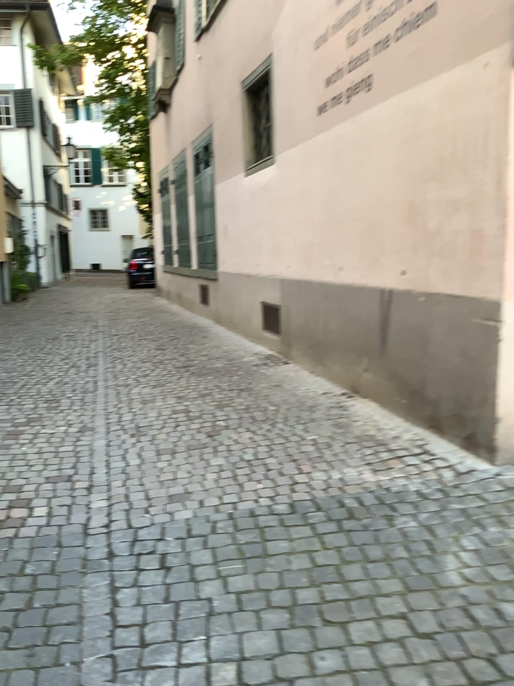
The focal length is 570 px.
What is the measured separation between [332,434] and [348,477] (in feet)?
2.26

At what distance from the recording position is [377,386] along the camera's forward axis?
4281mm

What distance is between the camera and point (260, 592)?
6.94 feet

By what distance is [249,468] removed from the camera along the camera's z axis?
328 cm

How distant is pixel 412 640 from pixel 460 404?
1785mm

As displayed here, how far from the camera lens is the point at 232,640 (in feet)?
6.14

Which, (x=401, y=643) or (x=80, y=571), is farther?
(x=80, y=571)

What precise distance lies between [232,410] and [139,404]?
80 centimetres

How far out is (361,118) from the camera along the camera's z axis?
4.27m

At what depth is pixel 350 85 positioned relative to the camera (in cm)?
441

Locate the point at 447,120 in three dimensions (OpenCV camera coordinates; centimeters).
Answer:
(112, -126, 333)

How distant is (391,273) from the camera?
405 centimetres

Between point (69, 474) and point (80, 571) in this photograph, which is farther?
point (69, 474)

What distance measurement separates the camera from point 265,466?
10.8 feet

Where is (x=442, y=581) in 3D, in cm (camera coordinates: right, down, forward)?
(69, 91, 211)

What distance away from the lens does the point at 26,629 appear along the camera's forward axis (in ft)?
6.31

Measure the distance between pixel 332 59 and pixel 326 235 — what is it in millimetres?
1431

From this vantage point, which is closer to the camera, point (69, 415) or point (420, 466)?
point (420, 466)

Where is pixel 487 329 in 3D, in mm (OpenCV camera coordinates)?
(1273, -32, 3127)

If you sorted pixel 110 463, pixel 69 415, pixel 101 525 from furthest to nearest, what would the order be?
pixel 69 415, pixel 110 463, pixel 101 525

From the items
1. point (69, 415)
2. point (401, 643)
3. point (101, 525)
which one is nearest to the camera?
point (401, 643)

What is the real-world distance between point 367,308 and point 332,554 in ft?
7.92

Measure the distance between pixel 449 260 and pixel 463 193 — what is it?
39cm
